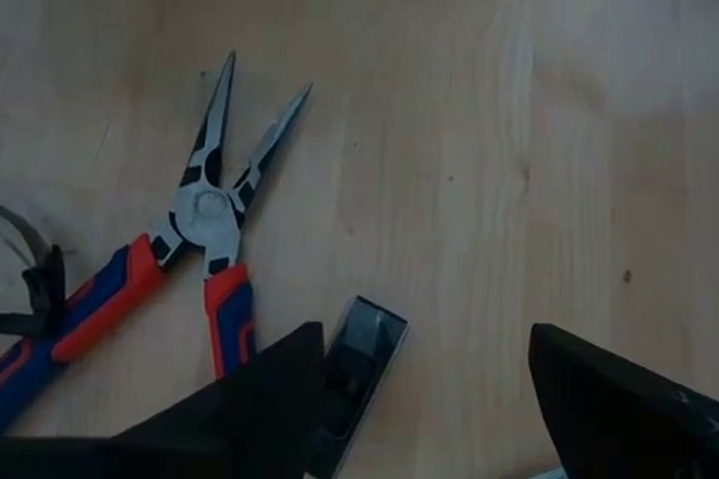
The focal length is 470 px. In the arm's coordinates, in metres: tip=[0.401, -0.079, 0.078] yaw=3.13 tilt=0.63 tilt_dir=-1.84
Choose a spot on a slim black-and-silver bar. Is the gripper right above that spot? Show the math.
Slim black-and-silver bar: pixel (355, 376)
Where the gripper would land: (374, 355)
Offset right in the image: about -0.008 m
Offset up in the image: about -0.008 m
Image right, in the arm's axes = (cos(yaw), sin(yaw)) = (cos(3.13), sin(3.13)) = (-1.000, 0.012)
Image up, in the arm's axes = (-sin(yaw), cos(yaw)) = (-0.012, -1.000)
Move = offset right * image right + offset up * image up = -0.008 * (-1.000, 0.012) + (-0.008) * (-0.012, -1.000) = (0.008, 0.008) m
Target = tip + move = (0.401, -0.079) + (0.008, 0.008) = (0.409, -0.071) m
Distance to move = sqrt(0.008^2 + 0.008^2) = 0.011 m
Lined up (within 0.02 m)? 0.011 < 0.02, so yes
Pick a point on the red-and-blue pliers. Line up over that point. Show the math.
Red-and-blue pliers: pixel (207, 215)
Where the gripper would land: (374, 355)
Offset right in the image: about -0.064 m
Offset up in the image: about 0.049 m
Image right, in the arm's axes = (cos(yaw), sin(yaw)) = (cos(3.13), sin(3.13)) = (-1.000, 0.012)
Image up, in the arm's axes = (-sin(yaw), cos(yaw)) = (-0.012, -1.000)
Move = offset right * image right + offset up * image up = -0.064 * (-1.000, 0.012) + 0.049 * (-0.012, -1.000) = (0.063, -0.050) m
Target = tip + move = (0.401, -0.079) + (0.063, -0.050) = (0.464, -0.129) m
Distance to move = sqrt(0.063^2 + (-0.050)^2) = 0.080 m
Already lined up (within 0.02 m)? 0.080 >= 0.02, so no
